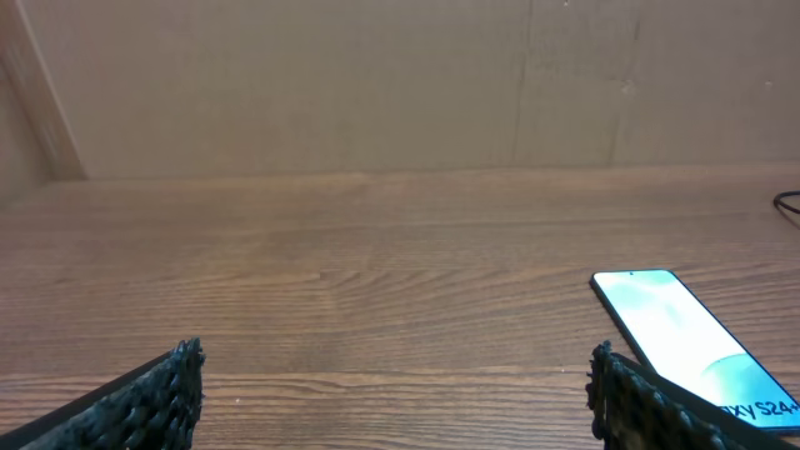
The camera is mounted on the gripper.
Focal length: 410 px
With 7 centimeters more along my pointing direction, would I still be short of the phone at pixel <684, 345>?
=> Yes
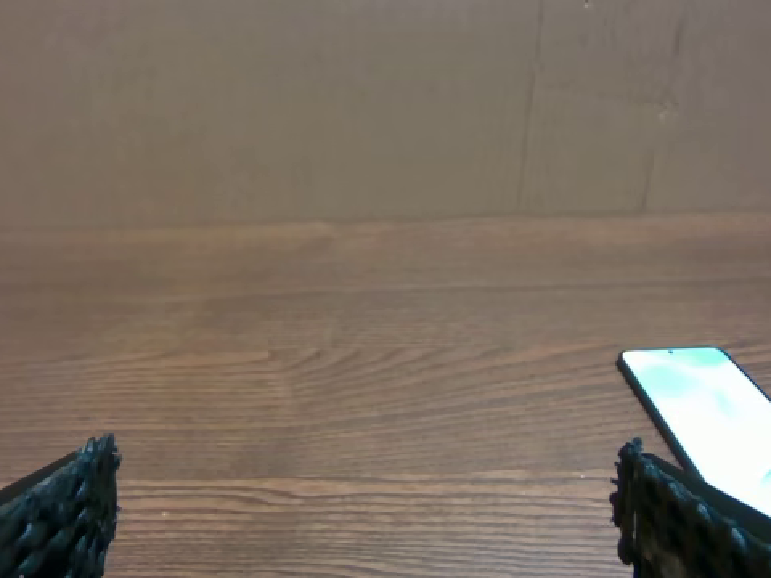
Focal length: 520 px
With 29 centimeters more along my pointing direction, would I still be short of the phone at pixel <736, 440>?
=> No
